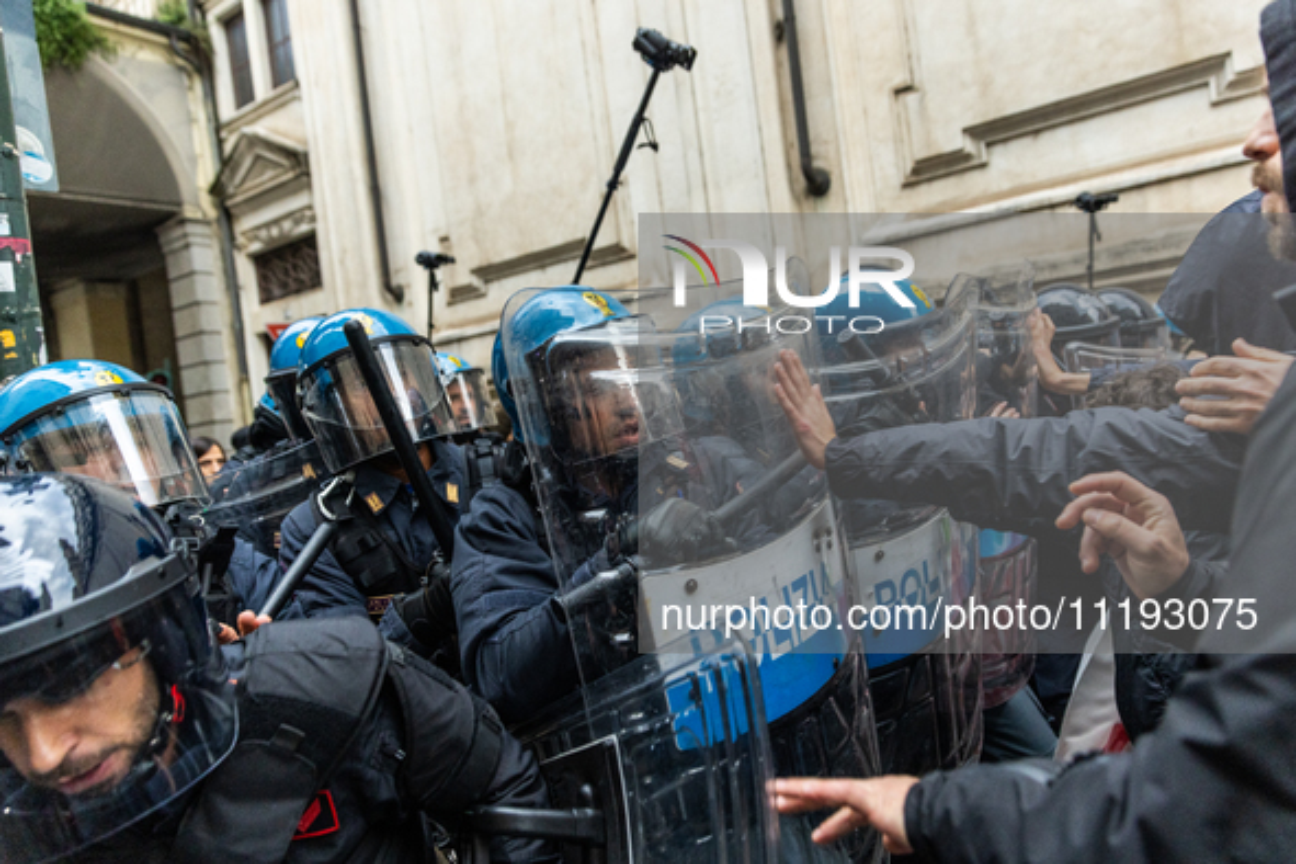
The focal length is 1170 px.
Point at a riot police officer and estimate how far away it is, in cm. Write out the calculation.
Position in the image: (580, 496)
Opposite edges: (509, 720), (615, 299)
Apparent size = √((615 - 509)² + (720 - 299)²) = 434 px
True size ≈ 74.1 cm
Depth = focal length × true size / apparent size = 1170 × 74.1 / 434 = 199.8 cm
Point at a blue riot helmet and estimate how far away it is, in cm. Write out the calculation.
Position in the image: (586, 380)
Opposite edges: (536, 292), (634, 463)
Apparent size = √((634 - 536)² + (463 - 292)²) = 197 px
True size ≈ 33.0 cm
Depth = focal length × true size / apparent size = 1170 × 33.0 / 197 = 196.0 cm
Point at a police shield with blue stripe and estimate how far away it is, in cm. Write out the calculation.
Position in the image: (908, 536)
Opposite edges: (895, 286), (926, 768)
Apparent size = √((926 - 895)² + (768 - 286)²) = 483 px
True size ≈ 83.1 cm
Depth = focal length × true size / apparent size = 1170 × 83.1 / 483 = 201.3 cm
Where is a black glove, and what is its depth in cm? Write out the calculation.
Position in the image: (674, 533)
Opposite edges: (619, 538), (722, 531)
Apparent size = √((722 - 619)² + (538 - 531)²) = 103 px
True size ≈ 15.7 cm
Depth = focal length × true size / apparent size = 1170 × 15.7 / 103 = 178.3 cm
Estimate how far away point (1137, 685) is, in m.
1.88
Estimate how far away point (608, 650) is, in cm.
181.9
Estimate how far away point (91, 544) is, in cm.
165.3
